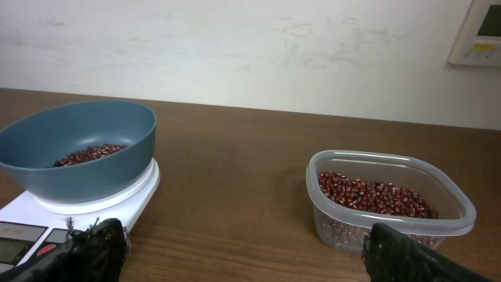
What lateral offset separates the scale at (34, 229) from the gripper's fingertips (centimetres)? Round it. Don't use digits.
Twenty-three centimetres to the left

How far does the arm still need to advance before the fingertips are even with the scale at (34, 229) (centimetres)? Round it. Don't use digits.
Thirteen centimetres

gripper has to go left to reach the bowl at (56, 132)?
Yes

